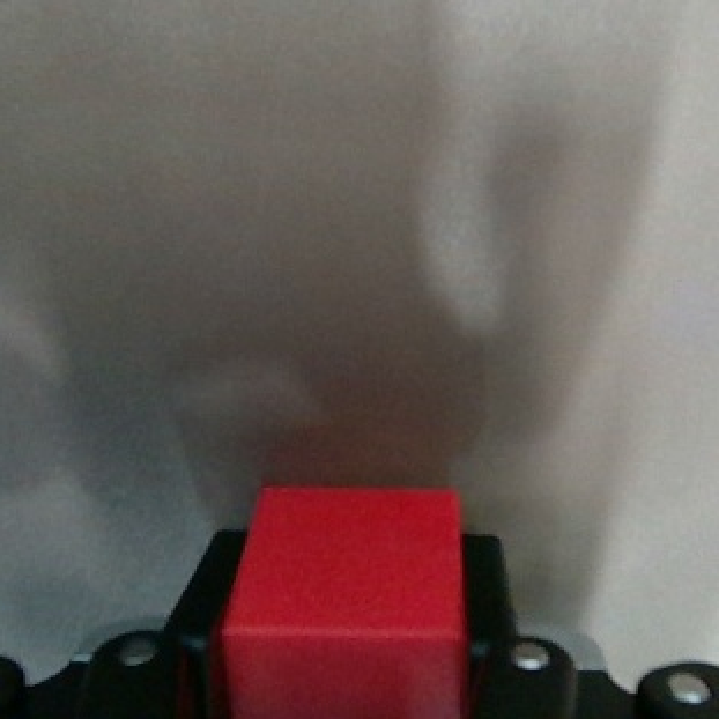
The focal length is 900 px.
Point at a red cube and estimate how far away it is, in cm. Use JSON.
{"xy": [345, 618], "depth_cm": 12.9}
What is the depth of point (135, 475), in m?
0.155
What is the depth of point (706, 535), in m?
0.178
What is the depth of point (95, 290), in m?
0.138
